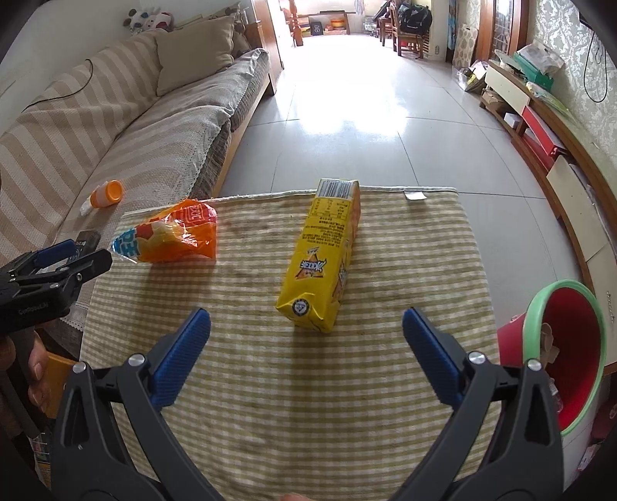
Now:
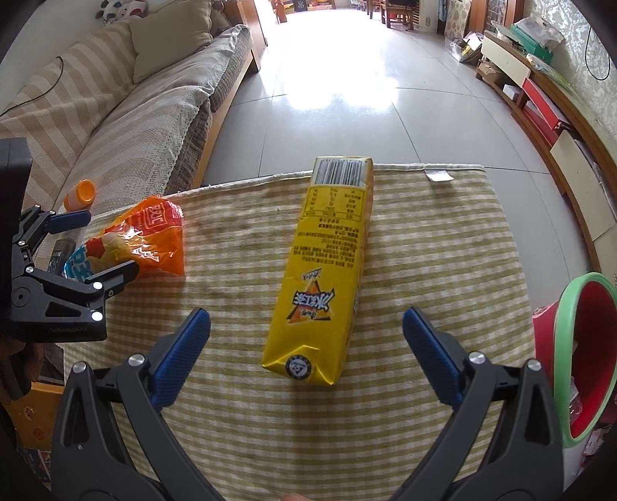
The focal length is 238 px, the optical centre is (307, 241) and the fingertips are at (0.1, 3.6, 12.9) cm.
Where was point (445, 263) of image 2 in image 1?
[414, 259]
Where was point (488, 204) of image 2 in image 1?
[455, 217]
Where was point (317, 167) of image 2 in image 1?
[320, 186]
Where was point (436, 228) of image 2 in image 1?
[408, 234]
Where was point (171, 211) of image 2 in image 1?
[207, 211]
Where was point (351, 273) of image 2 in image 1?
[338, 251]
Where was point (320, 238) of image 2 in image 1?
[319, 229]
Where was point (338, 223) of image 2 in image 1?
[331, 220]
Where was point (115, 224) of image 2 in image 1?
[160, 217]
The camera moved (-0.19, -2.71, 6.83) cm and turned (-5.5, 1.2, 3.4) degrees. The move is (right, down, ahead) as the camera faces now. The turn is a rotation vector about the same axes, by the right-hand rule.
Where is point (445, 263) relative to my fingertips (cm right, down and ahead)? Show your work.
Match in image 1: (414, 259)
Lens distortion: too large to triangulate
Depth by eye ≈ 16.1 cm
Right of the camera ≈ 10.7 cm
Down from the camera ≈ 1.7 cm
Offset = (right, down, depth) - fingertips = (10.7, 1.7, 16.1) - (0.1, 3.6, 12.9) = (10.6, -1.9, 3.2) cm
Between the fingers? no
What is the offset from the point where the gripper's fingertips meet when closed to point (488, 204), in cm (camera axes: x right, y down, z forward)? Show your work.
Match in image 1: (455, 217)
Lens distortion: too large to triangulate
Depth by eye ≈ 17.5 cm
Right of the camera ≈ 17.3 cm
Down from the camera ≈ -3.5 cm
Offset = (right, down, depth) - fingertips = (17.3, -3.5, 17.5) - (0.1, 3.6, 12.9) = (17.2, -7.1, 4.6) cm
Between the fingers? no
